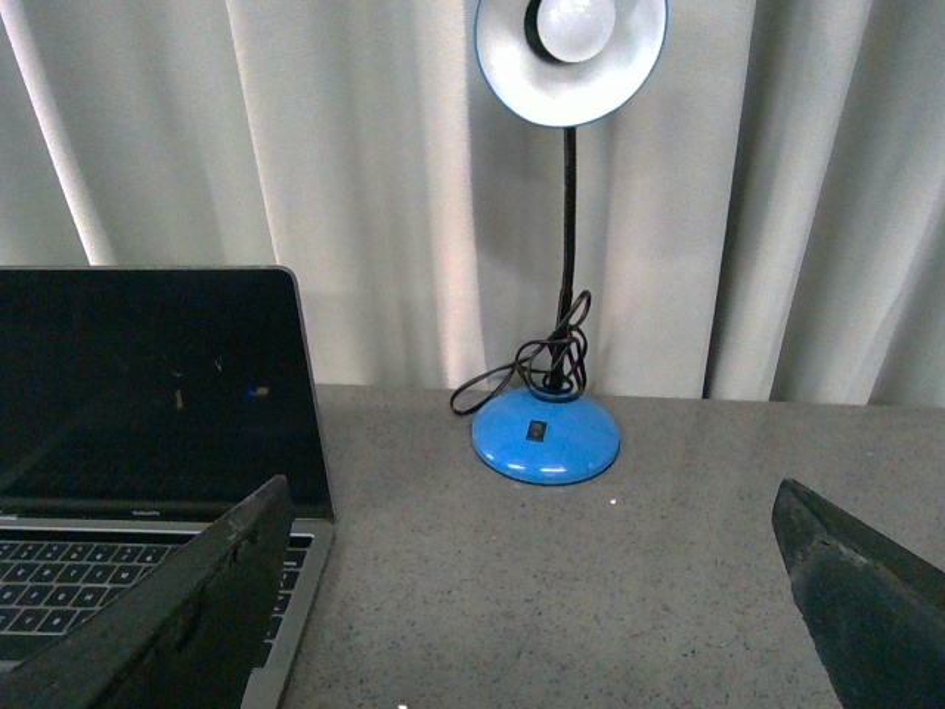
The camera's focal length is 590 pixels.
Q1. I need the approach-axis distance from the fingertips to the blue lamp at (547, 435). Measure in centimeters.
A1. Roughly 34.4 centimeters.

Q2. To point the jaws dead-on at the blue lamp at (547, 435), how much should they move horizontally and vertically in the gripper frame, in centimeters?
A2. You'd move 5.6 centimeters to the right and 24.8 centimeters down.

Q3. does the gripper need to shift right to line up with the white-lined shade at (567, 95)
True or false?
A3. True

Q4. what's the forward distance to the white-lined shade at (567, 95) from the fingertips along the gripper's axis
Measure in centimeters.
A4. That'd be 34.2 centimeters.

